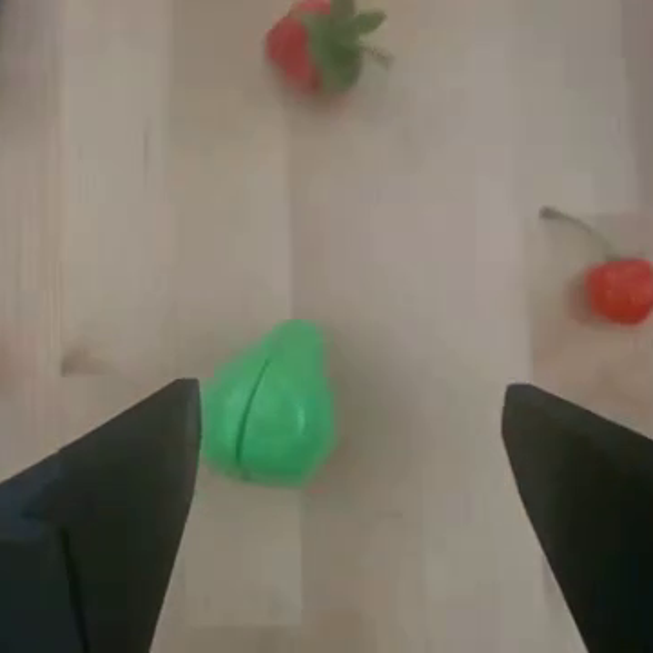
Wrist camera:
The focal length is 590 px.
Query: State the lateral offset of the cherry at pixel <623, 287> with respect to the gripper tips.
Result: right by 109 millimetres
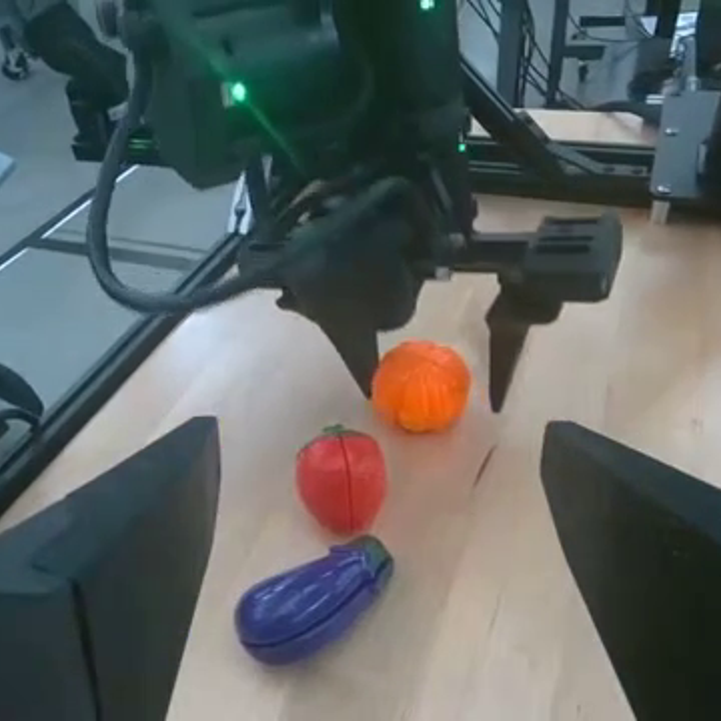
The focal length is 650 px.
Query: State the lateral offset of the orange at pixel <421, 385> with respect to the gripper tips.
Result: right by 43 millimetres
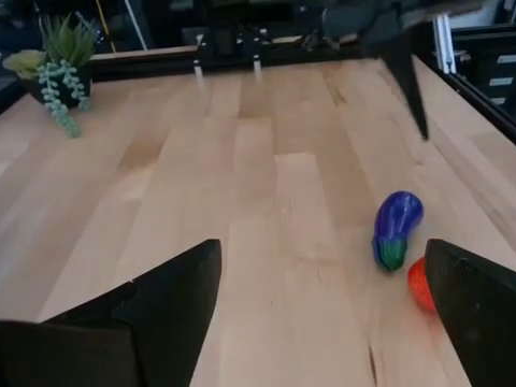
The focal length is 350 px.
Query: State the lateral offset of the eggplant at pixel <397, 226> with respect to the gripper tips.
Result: right by 73 millimetres
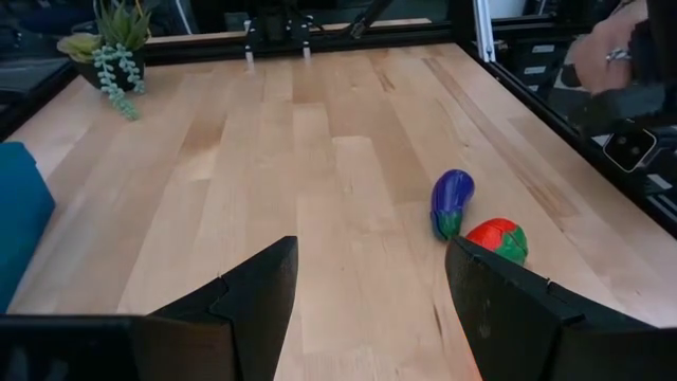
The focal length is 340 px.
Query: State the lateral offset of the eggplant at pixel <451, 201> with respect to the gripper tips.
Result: right by 85 millimetres
